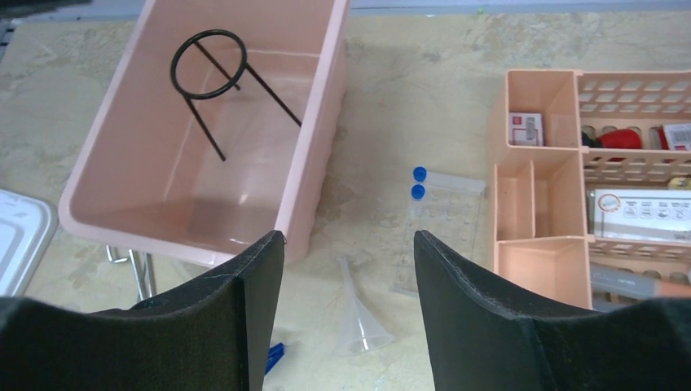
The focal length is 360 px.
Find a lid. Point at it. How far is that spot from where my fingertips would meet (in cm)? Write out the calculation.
Where the fingertips would meet: pixel (348, 237), depth ≈ 15.0 cm
Lid: pixel (27, 215), depth ≈ 46.8 cm
Forward = object depth − fingertip depth = 46.8 − 15.0 = 31.8 cm
Right of the fingertips ≈ -43.3 cm
Down from the fingertips ≈ 0.4 cm
Total distance = √(forward² + right² + down²) = √(31.8² + (-43.3)² + 0.4²) = 53.7 cm
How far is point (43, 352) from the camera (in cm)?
3.8
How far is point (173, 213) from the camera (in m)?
0.414
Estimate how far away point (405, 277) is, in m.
0.388
